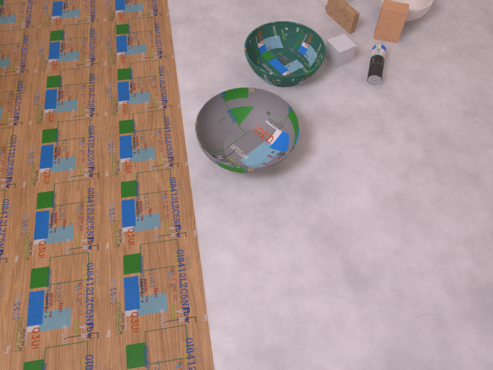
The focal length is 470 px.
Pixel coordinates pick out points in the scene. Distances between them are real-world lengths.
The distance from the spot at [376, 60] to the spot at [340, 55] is 5.4 centimetres.
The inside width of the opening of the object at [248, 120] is 13.2 centimetres.
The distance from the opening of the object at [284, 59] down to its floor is 3.6 centimetres.
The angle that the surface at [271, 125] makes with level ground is 38 degrees.
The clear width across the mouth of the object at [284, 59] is 11.6 centimetres.
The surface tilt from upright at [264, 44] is 32 degrees.
